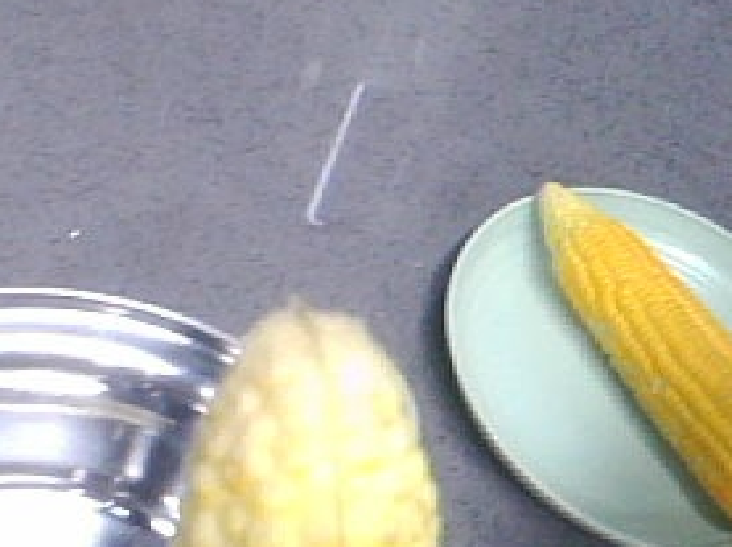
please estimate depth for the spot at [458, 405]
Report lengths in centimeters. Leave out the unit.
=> 55.6
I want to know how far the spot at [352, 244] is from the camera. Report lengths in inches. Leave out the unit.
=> 24.3
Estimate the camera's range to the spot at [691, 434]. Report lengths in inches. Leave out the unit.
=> 21.9
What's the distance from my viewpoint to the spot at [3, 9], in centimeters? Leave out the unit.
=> 64.0
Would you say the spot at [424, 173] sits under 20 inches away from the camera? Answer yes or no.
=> No
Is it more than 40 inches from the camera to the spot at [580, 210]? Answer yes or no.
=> No
